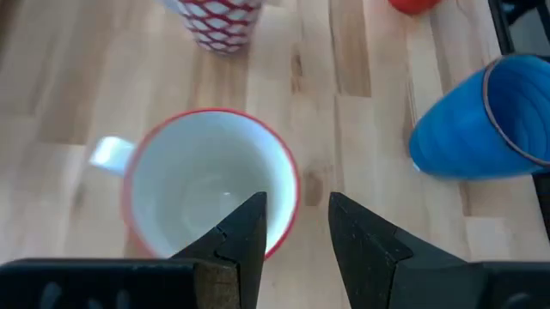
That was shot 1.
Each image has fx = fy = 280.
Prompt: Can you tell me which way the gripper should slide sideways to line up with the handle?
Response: Left.

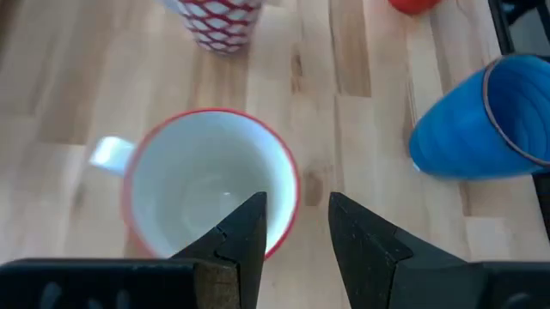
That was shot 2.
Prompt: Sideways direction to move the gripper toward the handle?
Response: Left.

